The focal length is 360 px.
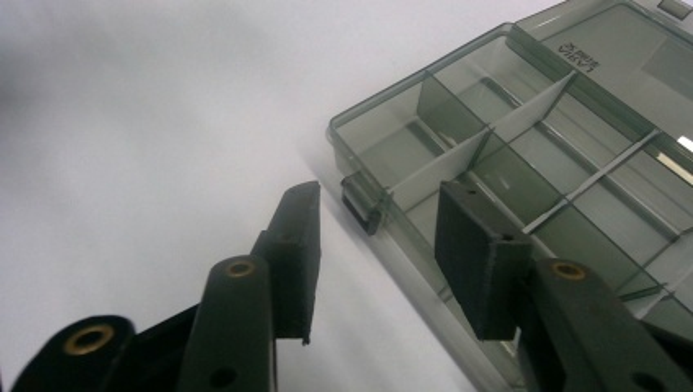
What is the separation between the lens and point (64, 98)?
0.249m

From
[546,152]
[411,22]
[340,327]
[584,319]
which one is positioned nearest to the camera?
[584,319]

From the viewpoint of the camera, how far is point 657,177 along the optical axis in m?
0.201

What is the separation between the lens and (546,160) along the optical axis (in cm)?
21.0

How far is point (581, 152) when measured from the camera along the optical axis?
21.1cm

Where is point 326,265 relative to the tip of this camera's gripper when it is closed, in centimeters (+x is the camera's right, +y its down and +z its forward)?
(-1.9, 3.1, 7.7)

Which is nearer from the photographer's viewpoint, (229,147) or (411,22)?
(229,147)

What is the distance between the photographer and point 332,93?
242 mm

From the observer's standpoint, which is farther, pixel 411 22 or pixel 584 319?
pixel 411 22

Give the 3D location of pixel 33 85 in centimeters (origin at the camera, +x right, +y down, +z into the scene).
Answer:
(-22.6, -7.9, 25.5)

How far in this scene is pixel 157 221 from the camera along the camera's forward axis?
0.673ft

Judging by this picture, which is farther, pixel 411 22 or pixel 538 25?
pixel 411 22

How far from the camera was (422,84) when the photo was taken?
7.92 inches

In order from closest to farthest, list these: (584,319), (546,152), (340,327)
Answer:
1. (584,319)
2. (340,327)
3. (546,152)

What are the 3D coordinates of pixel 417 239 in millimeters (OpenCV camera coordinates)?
(31, 19, 152)

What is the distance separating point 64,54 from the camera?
0.268m

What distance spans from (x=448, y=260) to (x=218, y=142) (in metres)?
0.181

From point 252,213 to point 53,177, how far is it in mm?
133

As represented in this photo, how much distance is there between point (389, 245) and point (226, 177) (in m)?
0.106

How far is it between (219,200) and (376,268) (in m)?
0.100

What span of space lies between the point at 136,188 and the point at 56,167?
59mm

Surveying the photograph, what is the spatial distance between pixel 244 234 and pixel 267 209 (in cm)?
1.9

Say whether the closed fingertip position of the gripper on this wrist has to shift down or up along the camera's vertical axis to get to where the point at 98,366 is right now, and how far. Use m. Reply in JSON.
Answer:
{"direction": "down", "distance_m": 0.018}

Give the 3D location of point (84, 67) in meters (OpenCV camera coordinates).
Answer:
(-0.194, -0.095, 0.261)

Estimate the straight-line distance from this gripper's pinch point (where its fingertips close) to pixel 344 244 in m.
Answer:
0.085

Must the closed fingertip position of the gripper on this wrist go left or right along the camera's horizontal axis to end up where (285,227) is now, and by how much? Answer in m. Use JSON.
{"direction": "left", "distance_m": 0.023}

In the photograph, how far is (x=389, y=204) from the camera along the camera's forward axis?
0.159 metres
